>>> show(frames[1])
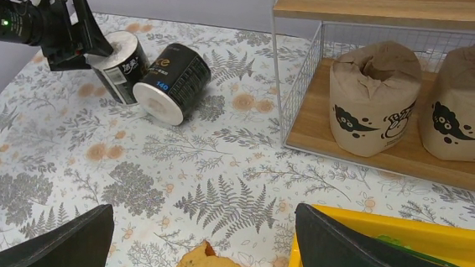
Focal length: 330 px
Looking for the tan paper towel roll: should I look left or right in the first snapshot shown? Right
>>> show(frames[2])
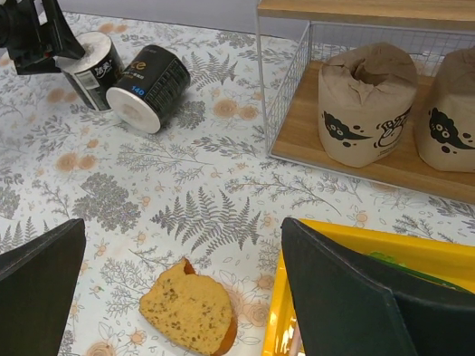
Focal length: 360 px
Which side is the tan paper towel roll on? Right
